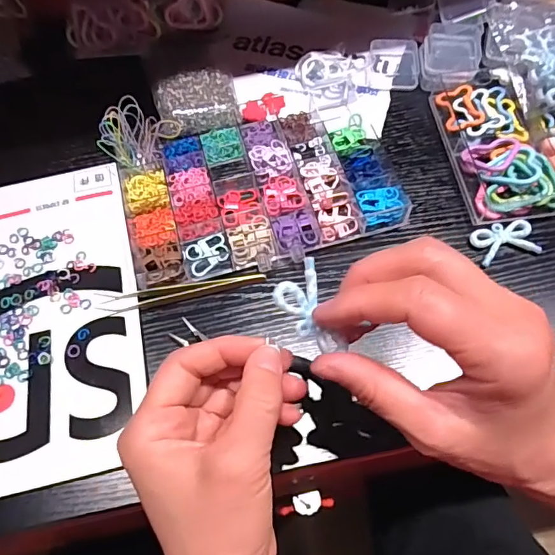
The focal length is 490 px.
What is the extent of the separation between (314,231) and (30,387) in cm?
22.6

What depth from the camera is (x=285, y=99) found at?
436 millimetres

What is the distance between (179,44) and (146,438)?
38.0 centimetres

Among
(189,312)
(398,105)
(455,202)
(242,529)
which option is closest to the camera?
(242,529)

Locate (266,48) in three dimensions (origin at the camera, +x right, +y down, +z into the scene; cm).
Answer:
(-1.1, -22.0, 46.8)

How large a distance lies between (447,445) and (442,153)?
0.887ft

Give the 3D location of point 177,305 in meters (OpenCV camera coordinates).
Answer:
(-0.073, 0.021, 0.353)

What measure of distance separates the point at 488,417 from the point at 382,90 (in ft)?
1.073

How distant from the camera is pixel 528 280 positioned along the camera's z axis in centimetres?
35.5

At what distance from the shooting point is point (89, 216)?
0.384 metres

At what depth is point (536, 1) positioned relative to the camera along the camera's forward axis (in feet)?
1.417

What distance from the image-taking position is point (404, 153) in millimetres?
406

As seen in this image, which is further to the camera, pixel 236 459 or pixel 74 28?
pixel 74 28

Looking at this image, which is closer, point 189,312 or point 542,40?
point 189,312

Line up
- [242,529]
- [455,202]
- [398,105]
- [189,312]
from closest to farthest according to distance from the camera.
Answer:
[242,529], [189,312], [455,202], [398,105]

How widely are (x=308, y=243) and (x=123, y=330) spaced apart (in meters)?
0.147

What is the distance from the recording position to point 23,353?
1.114 feet

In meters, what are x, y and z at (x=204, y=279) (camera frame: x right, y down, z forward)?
(-0.054, 0.002, 0.360)

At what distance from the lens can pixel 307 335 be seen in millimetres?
233

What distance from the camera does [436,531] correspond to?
0.479 metres

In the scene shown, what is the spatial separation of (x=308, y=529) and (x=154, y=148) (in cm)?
80.9

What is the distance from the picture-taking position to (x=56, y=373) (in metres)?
0.332
